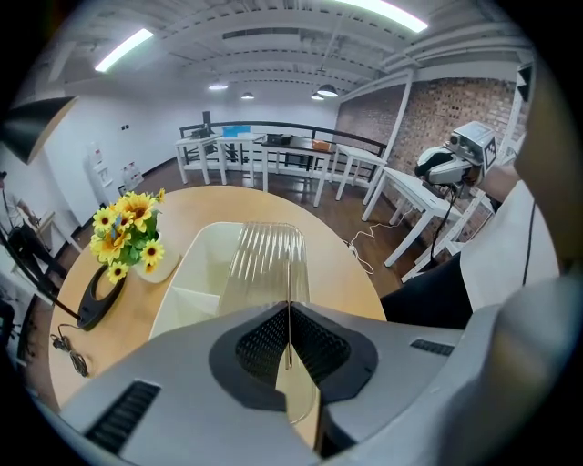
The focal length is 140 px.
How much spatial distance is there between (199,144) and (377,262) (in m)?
2.91

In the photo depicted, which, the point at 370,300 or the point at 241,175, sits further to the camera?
the point at 241,175

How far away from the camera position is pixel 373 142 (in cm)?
264.7

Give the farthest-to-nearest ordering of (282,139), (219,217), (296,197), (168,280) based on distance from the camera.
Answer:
(296,197) > (282,139) > (219,217) > (168,280)

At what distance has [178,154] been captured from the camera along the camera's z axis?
169.2 centimetres

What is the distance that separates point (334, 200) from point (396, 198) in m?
1.38

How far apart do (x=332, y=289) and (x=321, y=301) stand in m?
0.04

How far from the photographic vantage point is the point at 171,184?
2060 millimetres

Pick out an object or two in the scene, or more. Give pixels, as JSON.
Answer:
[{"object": "open box", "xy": [206, 273]}]

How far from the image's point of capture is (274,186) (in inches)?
95.75

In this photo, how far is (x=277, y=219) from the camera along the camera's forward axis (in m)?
0.42

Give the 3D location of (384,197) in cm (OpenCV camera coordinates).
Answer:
(202.0, -72.7, 268.0)

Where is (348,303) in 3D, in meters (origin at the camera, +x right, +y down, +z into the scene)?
(0.114, 0.151, 0.255)

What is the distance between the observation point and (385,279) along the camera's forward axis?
1277 millimetres

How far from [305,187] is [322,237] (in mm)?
2282

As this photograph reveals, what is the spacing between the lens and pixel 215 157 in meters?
2.72

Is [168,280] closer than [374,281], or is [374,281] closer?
[168,280]

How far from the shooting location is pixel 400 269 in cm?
138.0
